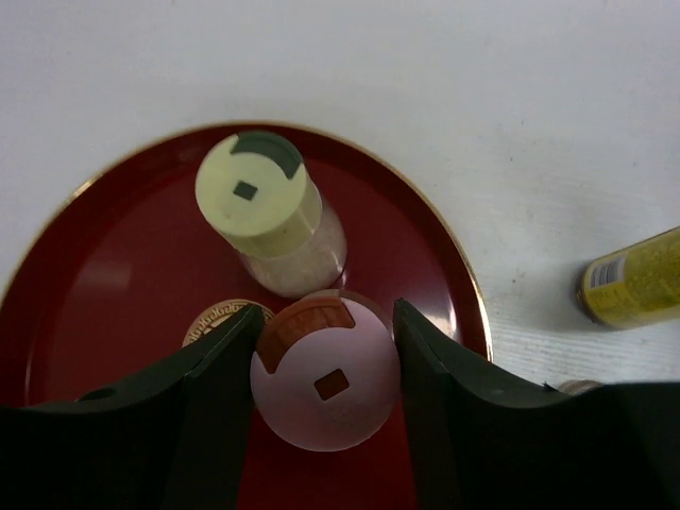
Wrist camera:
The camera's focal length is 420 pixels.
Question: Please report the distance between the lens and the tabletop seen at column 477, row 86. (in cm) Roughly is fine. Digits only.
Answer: 30

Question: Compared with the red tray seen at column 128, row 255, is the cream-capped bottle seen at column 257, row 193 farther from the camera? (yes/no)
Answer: No.

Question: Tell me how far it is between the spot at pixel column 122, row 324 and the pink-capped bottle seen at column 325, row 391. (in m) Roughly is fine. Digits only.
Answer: 0.21

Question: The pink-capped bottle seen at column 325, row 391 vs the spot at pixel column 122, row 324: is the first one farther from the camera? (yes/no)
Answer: No.

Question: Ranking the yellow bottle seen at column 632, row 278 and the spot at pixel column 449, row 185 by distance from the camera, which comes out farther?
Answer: spot at pixel column 449, row 185

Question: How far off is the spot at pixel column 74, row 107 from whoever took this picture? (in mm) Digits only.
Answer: 326

